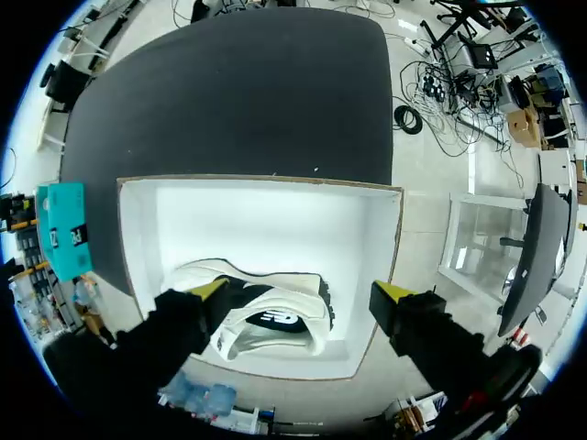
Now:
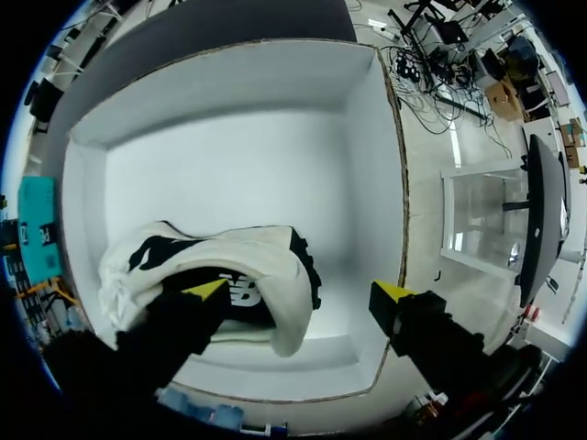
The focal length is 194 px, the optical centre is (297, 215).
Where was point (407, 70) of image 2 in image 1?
[433, 89]
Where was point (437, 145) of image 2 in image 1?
[451, 167]
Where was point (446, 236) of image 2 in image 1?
[445, 255]
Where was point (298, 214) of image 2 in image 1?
[323, 266]
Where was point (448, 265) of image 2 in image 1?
[443, 281]
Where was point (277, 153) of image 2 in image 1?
[314, 225]
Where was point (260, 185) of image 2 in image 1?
[300, 245]
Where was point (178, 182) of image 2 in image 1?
[235, 232]
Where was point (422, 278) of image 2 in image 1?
[418, 288]
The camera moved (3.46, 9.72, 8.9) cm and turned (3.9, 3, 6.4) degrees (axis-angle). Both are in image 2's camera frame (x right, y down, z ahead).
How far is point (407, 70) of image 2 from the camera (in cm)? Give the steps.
Same point in image 1: (433, 89)
Lens distortion: too large to triangulate
Depth ~ 87.5 cm
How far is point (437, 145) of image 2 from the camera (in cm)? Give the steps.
Same point in image 1: (451, 167)
Lens distortion: too large to triangulate
Depth ~ 97.8 cm
